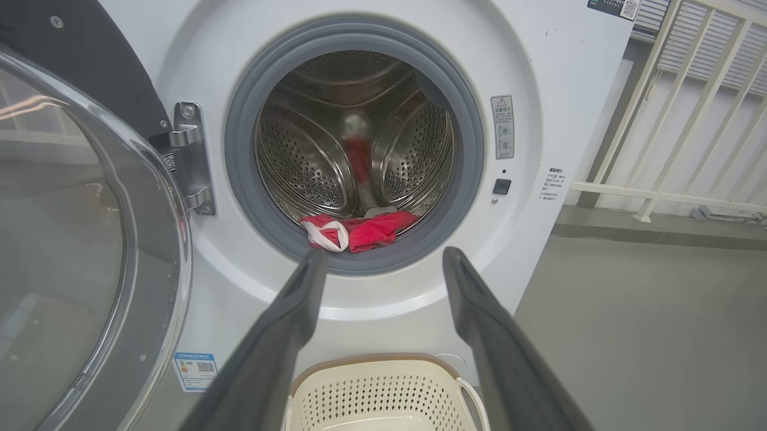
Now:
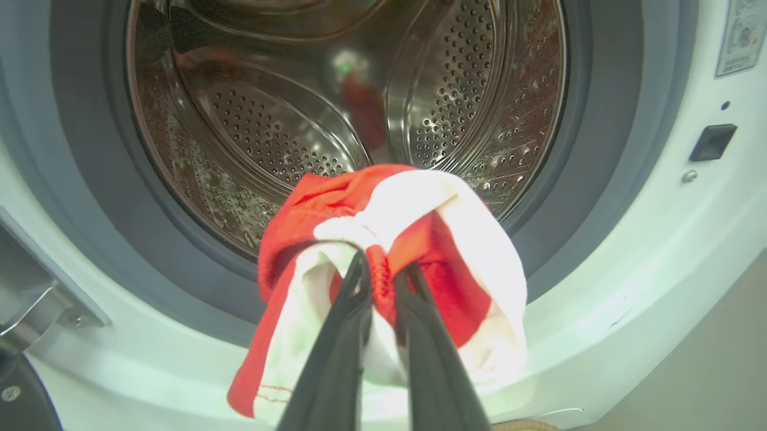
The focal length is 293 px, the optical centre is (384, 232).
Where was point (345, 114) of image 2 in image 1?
[346, 152]
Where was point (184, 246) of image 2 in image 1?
[260, 190]
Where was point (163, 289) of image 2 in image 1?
[253, 202]
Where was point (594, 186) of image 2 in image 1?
[453, 197]
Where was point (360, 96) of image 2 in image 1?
[357, 143]
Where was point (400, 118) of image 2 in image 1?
[380, 162]
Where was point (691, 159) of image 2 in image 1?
[493, 192]
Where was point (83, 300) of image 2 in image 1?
[213, 199]
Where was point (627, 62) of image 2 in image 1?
[461, 148]
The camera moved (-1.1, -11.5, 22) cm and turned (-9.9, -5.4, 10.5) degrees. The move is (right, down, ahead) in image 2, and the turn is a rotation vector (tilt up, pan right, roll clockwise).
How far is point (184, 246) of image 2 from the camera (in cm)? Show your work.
In image 1: (260, 190)
Lens distortion: small
Without the rotation = (260, 190) rotated by (9.9, 5.4, -10.5) degrees = (278, 160)
Parallax in x = 278 - 184 = 94 px
Pixels from centre = 278 - 384 = -106 px
Depth = (focal length * move right - pixels from centre * move ahead) / parallax = (293 * (-1.1) - (-106) * 22) / 94 = (-322.3 - (-2332)) / 94 = 2009.7 / 94 = 21.4 cm
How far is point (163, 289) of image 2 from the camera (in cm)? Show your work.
In image 1: (253, 202)
Lens distortion: small
Without the rotation = (253, 202) rotated by (9.9, 5.4, -10.5) degrees = (274, 174)
Parallax in y = 174 - 289 = -115 px
Pixels from centre = 174 - 232 = -58 px
Depth = (focal length * move down - pixels from centre * move ahead) / parallax = (293 * (-11.5) - (-58) * 22) / (-115) = (-3369.5 - (-1276)) / (-115) = -2093.5 / (-115) = 18.2 cm
